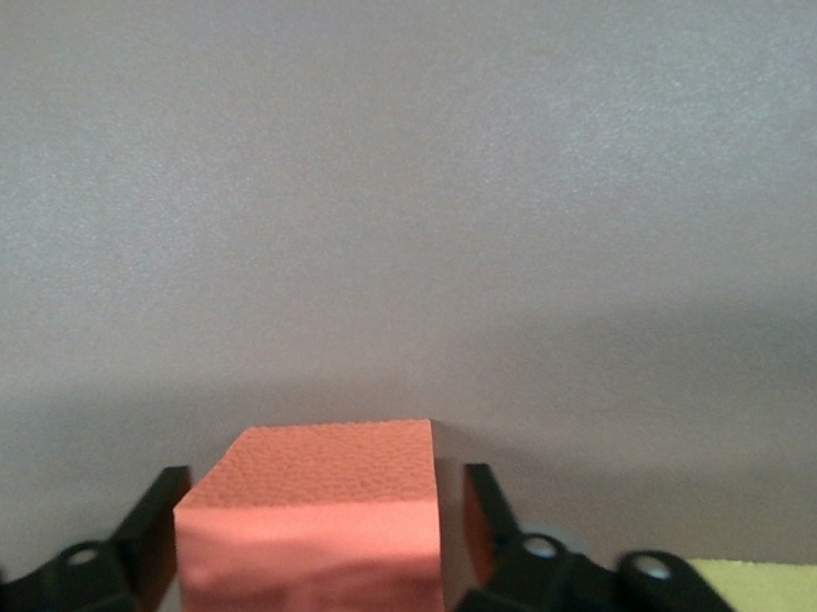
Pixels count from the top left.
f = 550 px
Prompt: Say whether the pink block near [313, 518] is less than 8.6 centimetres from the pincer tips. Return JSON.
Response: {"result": true}

